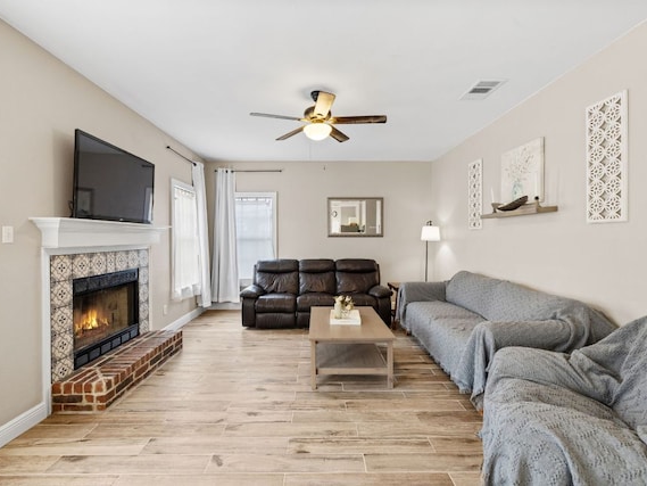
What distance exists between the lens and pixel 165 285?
428cm

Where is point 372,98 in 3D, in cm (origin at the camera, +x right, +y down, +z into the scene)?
(46, -137, 320)

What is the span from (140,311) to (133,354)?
2.32 ft

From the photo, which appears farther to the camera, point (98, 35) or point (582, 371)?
point (98, 35)

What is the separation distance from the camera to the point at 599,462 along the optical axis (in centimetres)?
124

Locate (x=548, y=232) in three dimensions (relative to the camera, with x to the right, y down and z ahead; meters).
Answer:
(1.96, -0.09, 2.95)

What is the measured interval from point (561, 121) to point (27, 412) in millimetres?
4512

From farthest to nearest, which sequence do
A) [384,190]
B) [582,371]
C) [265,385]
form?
[384,190], [265,385], [582,371]

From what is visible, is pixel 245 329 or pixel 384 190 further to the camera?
pixel 384 190

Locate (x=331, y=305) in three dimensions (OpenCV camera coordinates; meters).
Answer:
(0.11, 0.89, 4.79)

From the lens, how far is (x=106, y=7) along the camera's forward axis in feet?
6.32

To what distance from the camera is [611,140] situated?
233cm

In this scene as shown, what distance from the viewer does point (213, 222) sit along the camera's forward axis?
227 inches

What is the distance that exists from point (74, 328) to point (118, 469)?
1305mm

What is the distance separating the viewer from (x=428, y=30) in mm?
2149

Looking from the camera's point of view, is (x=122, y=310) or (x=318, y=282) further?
(x=318, y=282)

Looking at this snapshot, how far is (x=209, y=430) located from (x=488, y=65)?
3325mm

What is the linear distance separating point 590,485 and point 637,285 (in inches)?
60.7

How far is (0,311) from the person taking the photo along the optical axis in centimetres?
204

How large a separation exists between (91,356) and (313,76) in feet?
9.77

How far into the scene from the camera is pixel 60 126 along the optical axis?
8.33 ft

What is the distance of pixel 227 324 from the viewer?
4.87m

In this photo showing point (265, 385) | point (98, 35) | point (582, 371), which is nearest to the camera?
point (582, 371)
